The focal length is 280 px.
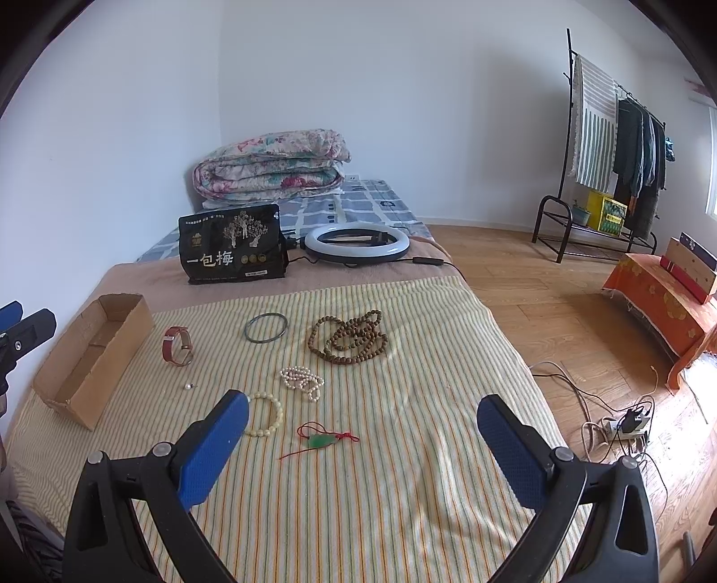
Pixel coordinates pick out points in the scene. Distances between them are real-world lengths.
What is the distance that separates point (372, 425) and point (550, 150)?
88.07 inches

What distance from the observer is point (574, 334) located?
34.18 inches

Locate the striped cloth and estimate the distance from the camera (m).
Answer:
(403, 493), 0.217 m

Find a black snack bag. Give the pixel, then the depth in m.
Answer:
[231,251], 0.511 m

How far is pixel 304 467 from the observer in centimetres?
24.1

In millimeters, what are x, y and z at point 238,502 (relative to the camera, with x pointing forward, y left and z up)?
(200, 118, -184)

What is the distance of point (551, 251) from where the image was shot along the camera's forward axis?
1.54 metres

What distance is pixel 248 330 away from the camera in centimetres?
40.9

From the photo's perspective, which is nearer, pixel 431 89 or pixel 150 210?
pixel 150 210

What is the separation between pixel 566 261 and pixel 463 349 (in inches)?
65.57

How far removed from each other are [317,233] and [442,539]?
66.8 centimetres

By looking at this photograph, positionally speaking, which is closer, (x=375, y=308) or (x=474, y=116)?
(x=375, y=308)

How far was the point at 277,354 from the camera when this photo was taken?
1.194 ft

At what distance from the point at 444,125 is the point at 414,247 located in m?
1.31

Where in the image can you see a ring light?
(356, 245)

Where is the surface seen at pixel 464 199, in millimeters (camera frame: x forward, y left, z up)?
(1695, -721, 773)

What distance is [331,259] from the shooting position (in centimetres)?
57.0

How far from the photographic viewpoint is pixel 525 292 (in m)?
1.12

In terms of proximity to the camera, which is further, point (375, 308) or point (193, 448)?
point (375, 308)

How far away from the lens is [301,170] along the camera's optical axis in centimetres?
111.6
